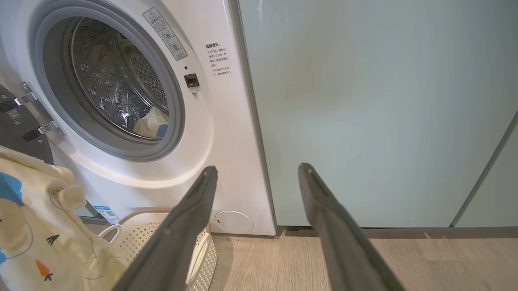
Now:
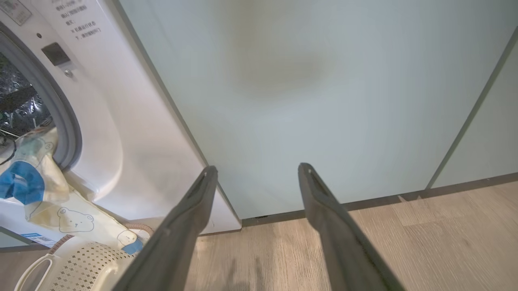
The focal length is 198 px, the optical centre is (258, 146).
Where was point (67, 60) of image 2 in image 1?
[197, 85]
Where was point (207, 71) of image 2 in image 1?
[288, 105]
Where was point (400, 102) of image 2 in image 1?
[427, 144]
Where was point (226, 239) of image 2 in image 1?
[259, 243]
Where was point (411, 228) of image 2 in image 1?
[434, 263]
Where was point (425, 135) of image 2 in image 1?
[448, 175]
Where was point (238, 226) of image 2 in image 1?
[273, 233]
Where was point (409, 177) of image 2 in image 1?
[434, 211]
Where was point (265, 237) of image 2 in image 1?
[295, 248]
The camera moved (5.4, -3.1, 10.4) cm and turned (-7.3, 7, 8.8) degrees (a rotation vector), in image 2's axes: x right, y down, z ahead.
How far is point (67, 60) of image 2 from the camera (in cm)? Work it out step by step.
Match in image 1: (197, 85)
Lens distortion: too large to triangulate
Depth ≈ 22.0 cm
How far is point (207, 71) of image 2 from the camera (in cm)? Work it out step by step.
Match in image 1: (288, 105)
Lens distortion: small
Corrected for the turn = (288, 105) rotated by (7.3, -7, -8.8) degrees = (256, 76)
Parallax in x = 256 − 207 = 49 px
Pixels from centre = 256 − 258 = -2 px
Depth = (focal length × move right − pixels from centre × move ahead) / parallax = (198 × 5.4 − (-2) × 10.4) / 49 = (1069.2 − (-20.8)) / 49 = 1090 / 49 = 22.2 cm
